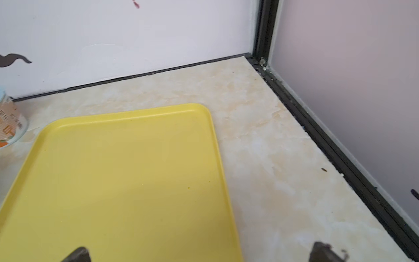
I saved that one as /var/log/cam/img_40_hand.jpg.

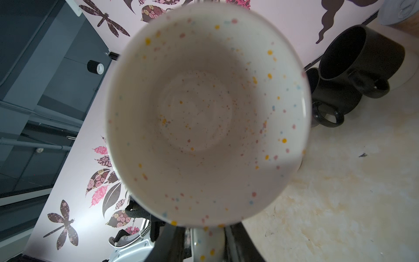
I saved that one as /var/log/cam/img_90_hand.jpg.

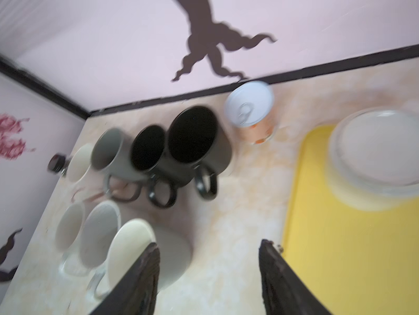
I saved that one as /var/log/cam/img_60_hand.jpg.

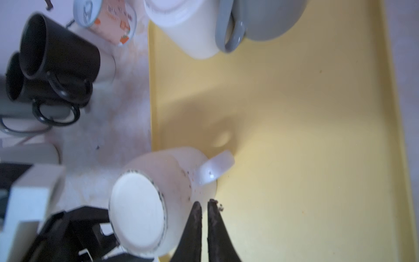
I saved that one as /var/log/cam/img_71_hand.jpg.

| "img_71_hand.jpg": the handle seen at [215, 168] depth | 13.7 cm |
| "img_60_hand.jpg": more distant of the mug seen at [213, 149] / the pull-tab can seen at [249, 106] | The pull-tab can |
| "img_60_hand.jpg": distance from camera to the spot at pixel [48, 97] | 58.1 cm |
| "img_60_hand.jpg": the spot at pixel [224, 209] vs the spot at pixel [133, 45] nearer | The spot at pixel [224, 209] |
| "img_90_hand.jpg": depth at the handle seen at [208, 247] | 7.4 cm |
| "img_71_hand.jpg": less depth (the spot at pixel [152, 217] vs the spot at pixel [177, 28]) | The spot at pixel [152, 217] |
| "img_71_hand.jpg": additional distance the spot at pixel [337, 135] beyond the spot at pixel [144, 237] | 2.4 cm |
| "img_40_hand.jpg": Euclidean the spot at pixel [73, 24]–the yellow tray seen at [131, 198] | 34.1 cm |
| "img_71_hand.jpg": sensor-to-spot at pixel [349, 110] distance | 14.3 cm |
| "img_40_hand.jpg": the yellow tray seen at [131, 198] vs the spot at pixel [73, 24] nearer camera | The yellow tray seen at [131, 198] |
